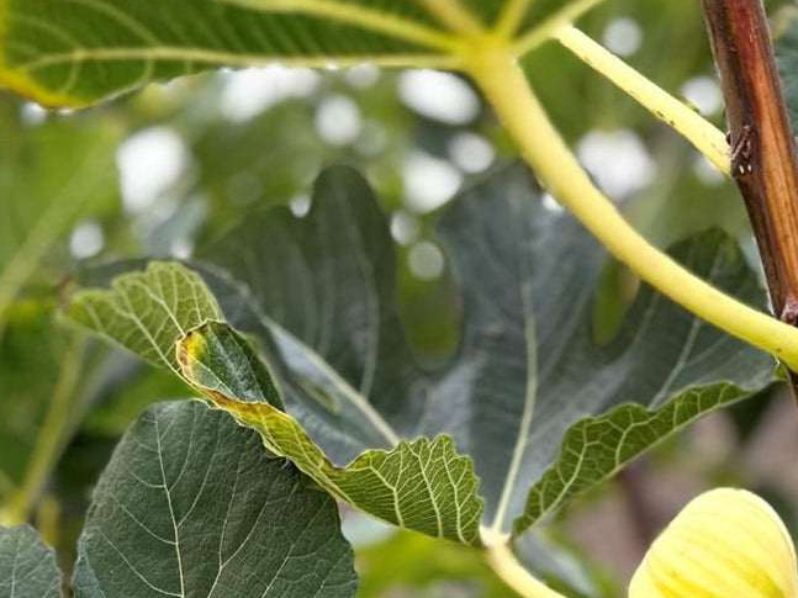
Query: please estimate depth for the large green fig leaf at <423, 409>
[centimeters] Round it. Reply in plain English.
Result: The estimated depth of the large green fig leaf at <423, 409> from the camera is 55 centimeters.
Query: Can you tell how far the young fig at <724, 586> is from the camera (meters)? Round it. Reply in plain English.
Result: From the viewpoint of this photo, the young fig at <724, 586> is 0.41 meters away.
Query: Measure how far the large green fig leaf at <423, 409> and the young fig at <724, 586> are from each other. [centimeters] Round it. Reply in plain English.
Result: Going straight from the large green fig leaf at <423, 409> to the young fig at <724, 586> covers 15 centimeters.
